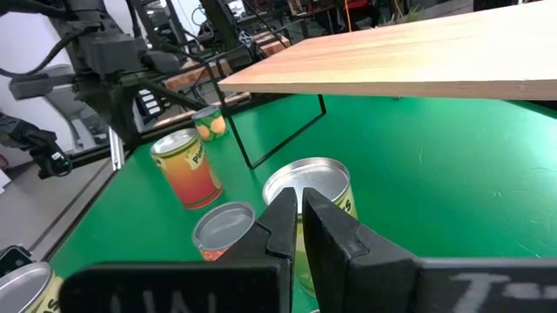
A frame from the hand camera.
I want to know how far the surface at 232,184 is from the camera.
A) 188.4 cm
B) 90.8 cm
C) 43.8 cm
C)
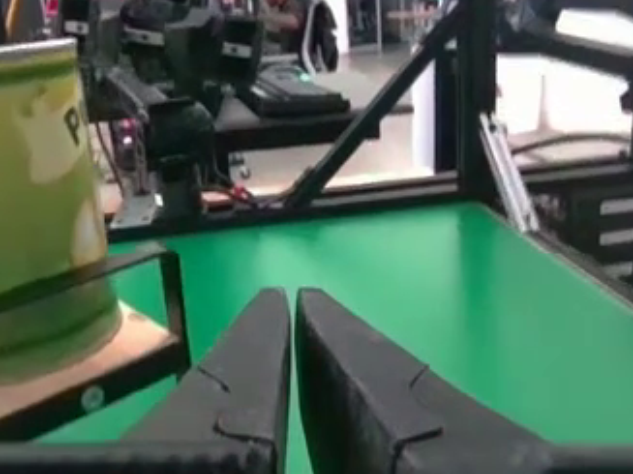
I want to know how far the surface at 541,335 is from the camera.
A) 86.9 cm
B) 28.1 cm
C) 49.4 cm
C)
